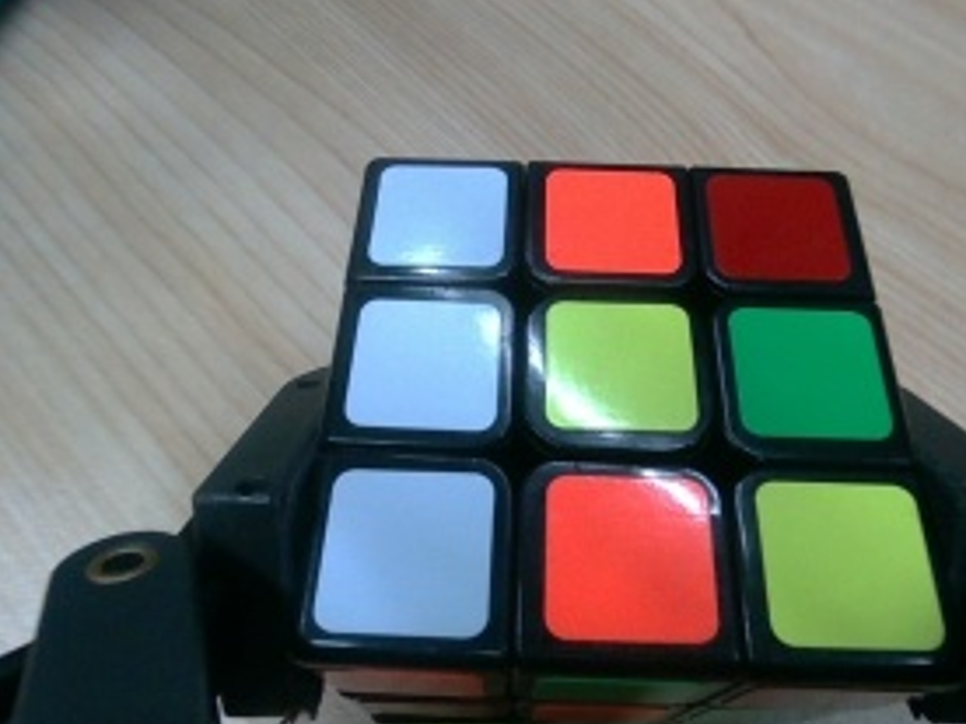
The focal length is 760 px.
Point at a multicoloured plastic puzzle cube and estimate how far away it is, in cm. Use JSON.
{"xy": [621, 550], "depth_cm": 5.9}
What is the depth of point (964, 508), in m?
0.064
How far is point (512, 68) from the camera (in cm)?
18.2
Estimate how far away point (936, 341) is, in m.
0.147
